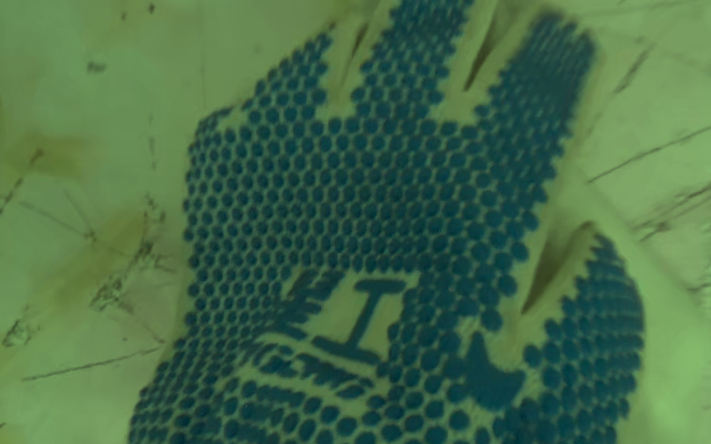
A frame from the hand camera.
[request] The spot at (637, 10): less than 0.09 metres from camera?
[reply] No.
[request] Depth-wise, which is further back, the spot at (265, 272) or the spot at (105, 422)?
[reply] spot at (105, 422)
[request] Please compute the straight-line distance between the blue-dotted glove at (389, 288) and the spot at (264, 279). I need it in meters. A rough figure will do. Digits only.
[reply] 0.03
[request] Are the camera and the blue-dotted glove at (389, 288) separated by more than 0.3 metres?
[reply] No.
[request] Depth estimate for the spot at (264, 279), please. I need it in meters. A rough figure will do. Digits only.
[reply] 0.13
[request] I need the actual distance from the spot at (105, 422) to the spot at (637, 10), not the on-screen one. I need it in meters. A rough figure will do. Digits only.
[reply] 0.20
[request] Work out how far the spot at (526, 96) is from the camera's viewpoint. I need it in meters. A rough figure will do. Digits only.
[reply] 0.13
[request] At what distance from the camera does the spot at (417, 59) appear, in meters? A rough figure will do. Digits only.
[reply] 0.14
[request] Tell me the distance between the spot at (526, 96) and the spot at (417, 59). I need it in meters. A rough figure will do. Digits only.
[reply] 0.03
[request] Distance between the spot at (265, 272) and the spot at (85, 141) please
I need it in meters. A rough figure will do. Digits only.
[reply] 0.09
